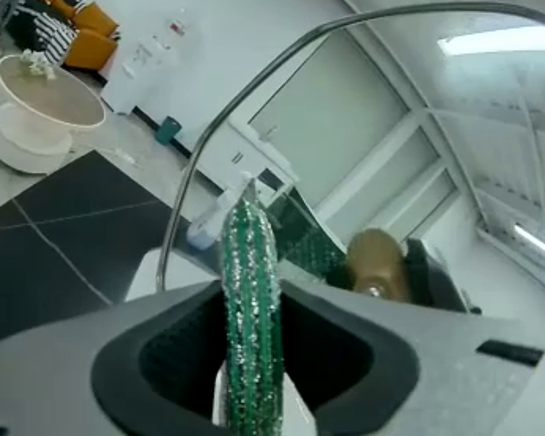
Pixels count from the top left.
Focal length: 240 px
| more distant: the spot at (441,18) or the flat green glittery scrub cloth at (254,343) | The spot at (441,18) |
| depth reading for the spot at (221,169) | 8.0 ft |
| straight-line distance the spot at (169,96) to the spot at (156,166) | 3.2 ft |
